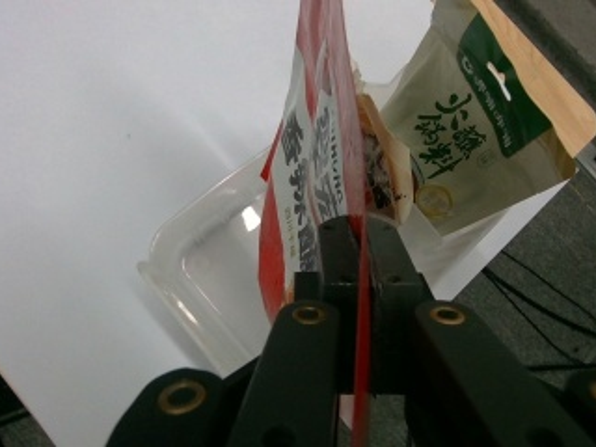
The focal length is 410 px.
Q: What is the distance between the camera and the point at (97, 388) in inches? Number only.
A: 11.3
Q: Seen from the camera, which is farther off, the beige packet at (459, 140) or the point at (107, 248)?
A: point at (107, 248)
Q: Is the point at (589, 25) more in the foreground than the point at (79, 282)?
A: no
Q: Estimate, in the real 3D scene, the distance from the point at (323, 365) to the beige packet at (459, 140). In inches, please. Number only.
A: 9.7
